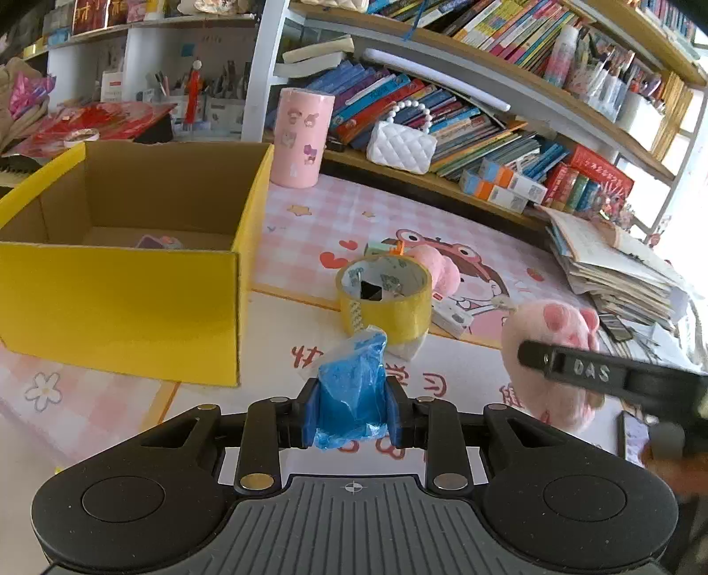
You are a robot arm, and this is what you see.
the spot at 463,321/the spot at 587,110 farther from lens: The spot at 587,110
the spot at 347,201/the spot at 184,500 farther from lens: The spot at 347,201
the spot at 541,115/the spot at 290,167 farther from lens: The spot at 541,115
range the spot at 290,167 to the spot at 587,110: 583mm
